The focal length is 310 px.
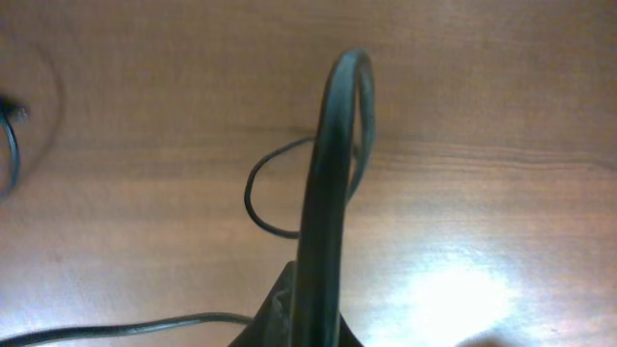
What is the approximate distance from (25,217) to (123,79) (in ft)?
0.60

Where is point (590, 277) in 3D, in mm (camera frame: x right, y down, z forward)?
(427, 157, 471)

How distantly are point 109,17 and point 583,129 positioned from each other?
66.3 cm

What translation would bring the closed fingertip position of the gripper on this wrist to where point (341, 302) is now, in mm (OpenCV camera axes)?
(42, 130, 305)

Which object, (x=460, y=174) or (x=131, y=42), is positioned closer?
(x=131, y=42)

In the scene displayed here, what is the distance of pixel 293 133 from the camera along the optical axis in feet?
1.28

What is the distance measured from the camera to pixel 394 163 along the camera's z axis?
0.41 meters

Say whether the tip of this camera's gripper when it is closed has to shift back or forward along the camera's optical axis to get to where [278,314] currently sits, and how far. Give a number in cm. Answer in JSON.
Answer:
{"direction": "back", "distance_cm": 2.9}

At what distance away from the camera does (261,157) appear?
38.2cm

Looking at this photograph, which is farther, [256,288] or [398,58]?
[398,58]

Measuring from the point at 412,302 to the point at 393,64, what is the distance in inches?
12.55

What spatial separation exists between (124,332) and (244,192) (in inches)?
8.17

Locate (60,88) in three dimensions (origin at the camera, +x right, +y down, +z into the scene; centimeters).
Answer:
(-27.6, -9.5, 34.2)

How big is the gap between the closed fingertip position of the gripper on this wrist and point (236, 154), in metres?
0.30

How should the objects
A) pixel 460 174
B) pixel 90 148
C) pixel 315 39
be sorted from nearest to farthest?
pixel 90 148 → pixel 315 39 → pixel 460 174

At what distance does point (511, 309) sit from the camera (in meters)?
0.45

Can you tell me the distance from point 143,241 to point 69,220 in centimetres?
8.0

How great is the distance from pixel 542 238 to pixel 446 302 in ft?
0.58

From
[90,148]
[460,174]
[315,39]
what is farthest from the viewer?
[460,174]

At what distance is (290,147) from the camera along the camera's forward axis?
1.276 ft

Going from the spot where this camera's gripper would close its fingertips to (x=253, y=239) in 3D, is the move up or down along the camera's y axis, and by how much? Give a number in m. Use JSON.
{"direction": "down", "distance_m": 0.046}

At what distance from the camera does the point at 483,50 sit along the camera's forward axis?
0.44 metres

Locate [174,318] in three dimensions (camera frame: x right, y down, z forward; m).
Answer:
(-0.157, 0.169, 0.363)

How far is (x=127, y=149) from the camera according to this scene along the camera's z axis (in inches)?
13.96

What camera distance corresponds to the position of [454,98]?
0.43 m

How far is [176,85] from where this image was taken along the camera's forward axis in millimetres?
365

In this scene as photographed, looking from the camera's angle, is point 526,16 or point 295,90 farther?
point 526,16
